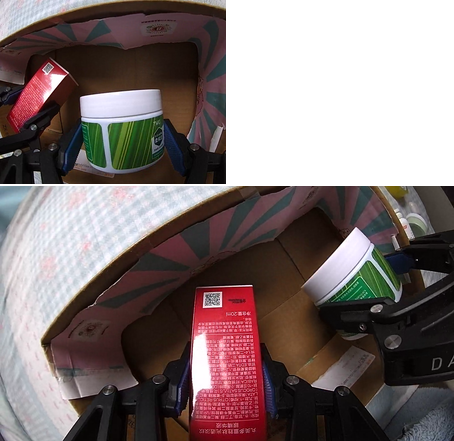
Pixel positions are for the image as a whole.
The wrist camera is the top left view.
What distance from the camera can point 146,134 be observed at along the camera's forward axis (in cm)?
7.9

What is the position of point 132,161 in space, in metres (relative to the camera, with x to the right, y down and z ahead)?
(0.012, 0.047, 0.077)

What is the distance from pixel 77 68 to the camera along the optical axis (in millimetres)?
184

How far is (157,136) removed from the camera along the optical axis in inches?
3.33

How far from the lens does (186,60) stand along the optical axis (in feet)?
0.477

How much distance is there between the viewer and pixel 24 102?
0.449 ft

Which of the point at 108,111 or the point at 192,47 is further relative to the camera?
the point at 192,47

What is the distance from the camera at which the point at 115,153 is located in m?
0.078

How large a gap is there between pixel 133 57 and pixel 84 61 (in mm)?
71

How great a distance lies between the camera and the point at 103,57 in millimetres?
172

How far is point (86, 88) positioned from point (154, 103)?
0.123 m

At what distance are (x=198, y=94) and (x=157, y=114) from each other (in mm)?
104

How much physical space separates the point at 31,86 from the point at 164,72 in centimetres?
17.1

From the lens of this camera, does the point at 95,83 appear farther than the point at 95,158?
Yes

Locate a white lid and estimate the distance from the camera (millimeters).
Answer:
[121, 104], 78 millimeters

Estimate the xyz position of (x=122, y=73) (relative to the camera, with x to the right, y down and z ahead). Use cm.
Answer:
(1.2, -2.4, 17.0)

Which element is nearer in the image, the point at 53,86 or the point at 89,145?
the point at 89,145

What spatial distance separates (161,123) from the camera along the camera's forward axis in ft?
0.296
